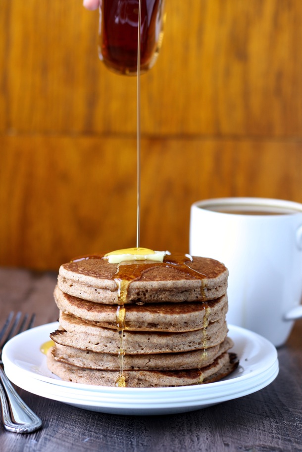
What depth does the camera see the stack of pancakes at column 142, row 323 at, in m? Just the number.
0.468
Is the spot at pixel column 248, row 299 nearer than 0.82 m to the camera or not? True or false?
true
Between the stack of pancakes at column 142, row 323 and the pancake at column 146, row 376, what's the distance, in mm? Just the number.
32
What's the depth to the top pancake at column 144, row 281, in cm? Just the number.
47.1
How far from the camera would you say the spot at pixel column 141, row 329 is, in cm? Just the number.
46.5
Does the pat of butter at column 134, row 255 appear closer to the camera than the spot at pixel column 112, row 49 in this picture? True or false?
true
